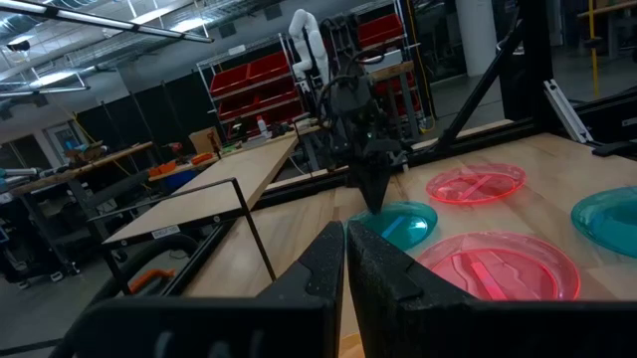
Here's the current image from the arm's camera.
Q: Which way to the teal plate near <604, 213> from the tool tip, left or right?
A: Right.
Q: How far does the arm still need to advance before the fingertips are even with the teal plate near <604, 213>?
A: 24.6 cm.
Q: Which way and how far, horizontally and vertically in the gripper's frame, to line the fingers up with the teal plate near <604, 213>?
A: Right: 32.5 cm, down: 10.7 cm.
